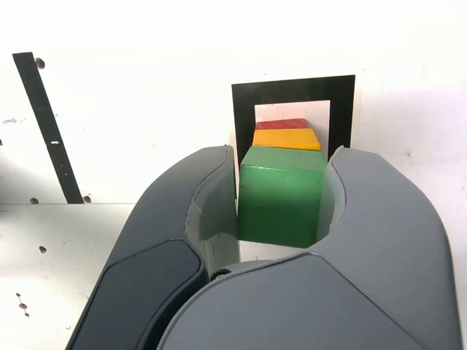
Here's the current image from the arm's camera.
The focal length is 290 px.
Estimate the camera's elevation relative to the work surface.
The camera is at 24.3 cm.
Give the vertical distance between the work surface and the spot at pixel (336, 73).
It's 0.0 cm up.
